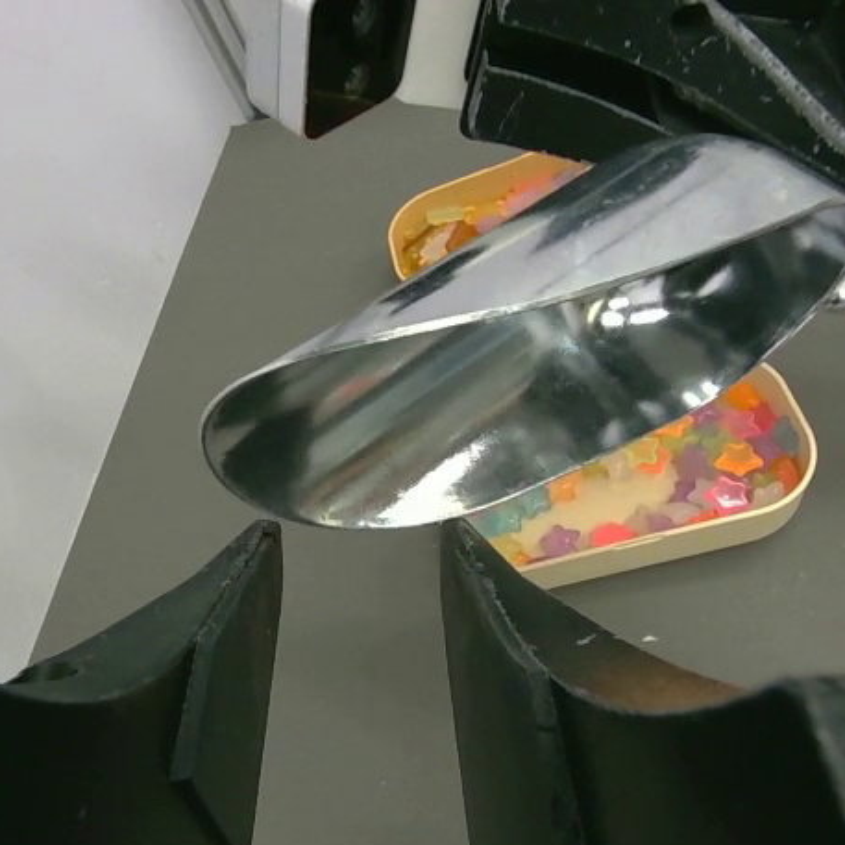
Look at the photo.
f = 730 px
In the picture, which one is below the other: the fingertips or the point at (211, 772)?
The point at (211, 772)
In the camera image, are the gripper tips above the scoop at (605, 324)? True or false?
False
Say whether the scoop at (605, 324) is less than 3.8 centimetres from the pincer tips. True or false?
False
